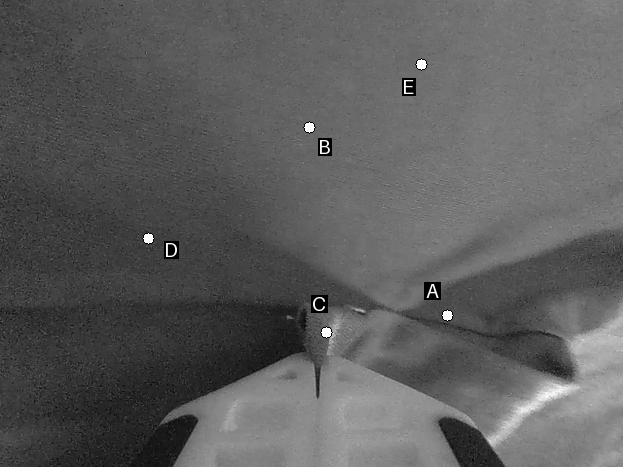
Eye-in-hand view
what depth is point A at 5.2 inches.
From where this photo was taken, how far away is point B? 4.0 inches.
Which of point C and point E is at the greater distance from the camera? Point E.
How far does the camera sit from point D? 3.4 inches.
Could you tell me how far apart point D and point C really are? 1.9 inches.
